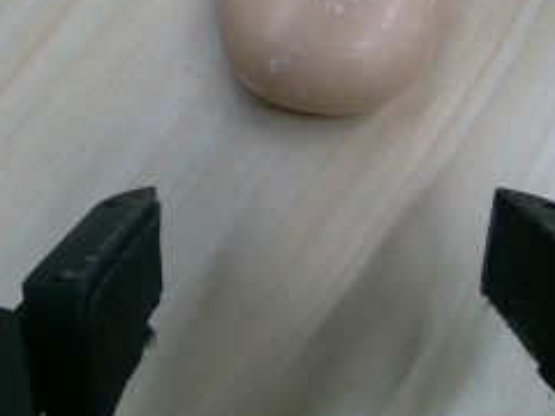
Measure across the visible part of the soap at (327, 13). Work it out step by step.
Real size ≈ 5.2 cm
Endpoints: (218, 13), (440, 13)
Apparent size = 440 − 218 = 222 px
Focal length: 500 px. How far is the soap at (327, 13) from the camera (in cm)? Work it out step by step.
Distance from the camera = focal length × real size ÷ apparent size = 500 × 5.2 ÷ 222 = 11.7 cm
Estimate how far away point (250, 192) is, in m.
0.13
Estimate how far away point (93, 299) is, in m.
0.07
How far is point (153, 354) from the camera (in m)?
0.12
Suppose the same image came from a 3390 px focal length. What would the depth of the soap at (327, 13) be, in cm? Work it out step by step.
Distance from the camera = focal length × real size ÷ apparent size = 3390 × 5.2 ÷ 222 = 79.4 cm
